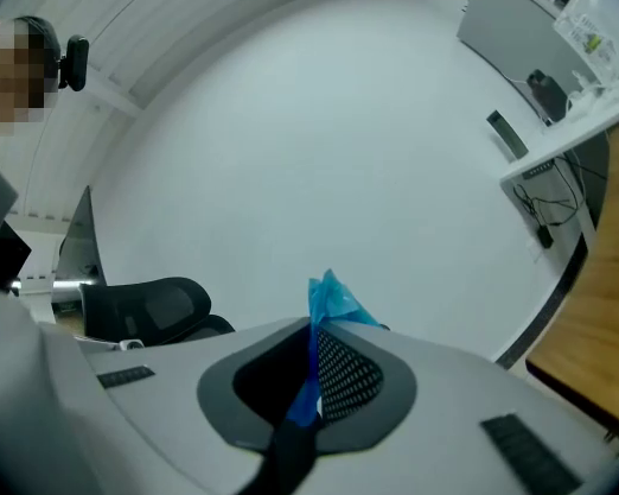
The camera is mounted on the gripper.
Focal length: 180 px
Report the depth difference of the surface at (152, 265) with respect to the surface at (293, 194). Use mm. My estimate is 168 mm.
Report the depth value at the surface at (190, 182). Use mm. The depth is 763 mm.
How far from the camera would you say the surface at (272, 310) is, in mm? Depth: 687 mm.
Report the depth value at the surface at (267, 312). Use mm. Maybe 691 mm.
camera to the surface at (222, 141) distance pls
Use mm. 725 mm or so.
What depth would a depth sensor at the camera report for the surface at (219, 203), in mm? Its depth is about 727 mm.
